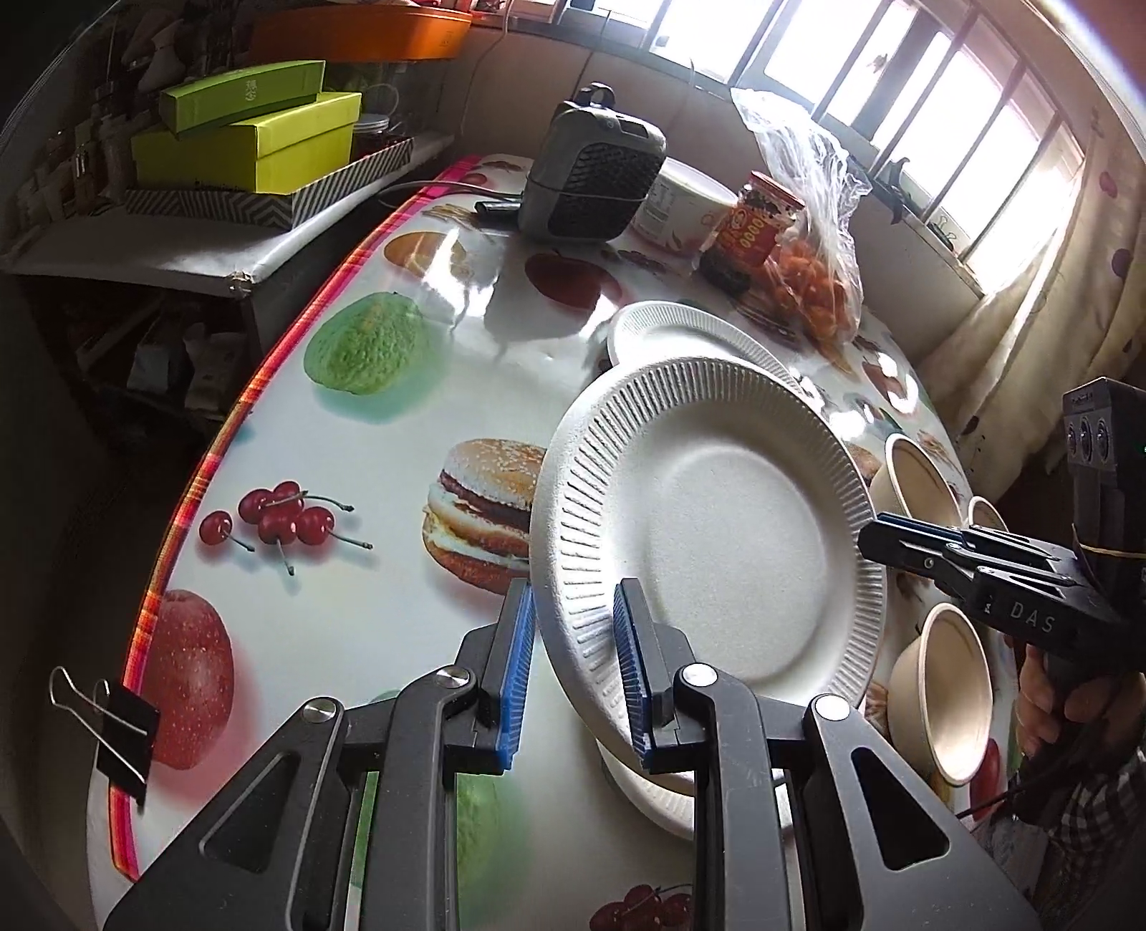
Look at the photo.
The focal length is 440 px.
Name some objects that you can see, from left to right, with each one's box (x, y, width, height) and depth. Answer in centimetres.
- black portable speaker: [518, 84, 149, 158]; 28.4 cm
- red food jar: [699, 172, 105, 124]; 38.1 cm
- clear plastic bag: [732, 89, 139, 254]; 41.6 cm
- beige paper cup: [869, 434, 94, 94]; 30.8 cm

